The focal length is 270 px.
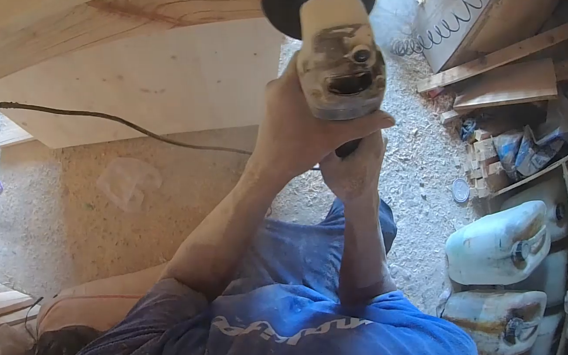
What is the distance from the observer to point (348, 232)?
14.56 inches

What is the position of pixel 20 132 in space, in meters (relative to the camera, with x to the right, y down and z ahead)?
(-1.271, -0.169, 0.810)

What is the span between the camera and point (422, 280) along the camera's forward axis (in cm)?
93.0

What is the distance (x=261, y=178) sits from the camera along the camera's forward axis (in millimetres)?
268

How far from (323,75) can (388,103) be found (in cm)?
103.0

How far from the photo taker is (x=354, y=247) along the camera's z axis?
36.9 cm

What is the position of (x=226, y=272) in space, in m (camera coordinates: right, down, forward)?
(-0.070, 0.125, 0.328)

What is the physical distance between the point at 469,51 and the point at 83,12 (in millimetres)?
1345

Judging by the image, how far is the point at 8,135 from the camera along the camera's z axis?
80.5 centimetres

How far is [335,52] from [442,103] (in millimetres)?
1177

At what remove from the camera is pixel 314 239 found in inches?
25.66

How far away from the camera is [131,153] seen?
0.95m

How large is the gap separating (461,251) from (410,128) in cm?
56.3

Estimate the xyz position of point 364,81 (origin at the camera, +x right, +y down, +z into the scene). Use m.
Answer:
(0.067, -0.074, 0.199)

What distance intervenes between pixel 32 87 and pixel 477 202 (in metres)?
1.74

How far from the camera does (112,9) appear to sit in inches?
6.71

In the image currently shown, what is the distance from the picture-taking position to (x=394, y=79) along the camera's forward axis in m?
1.14

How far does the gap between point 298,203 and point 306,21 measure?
2.748 feet
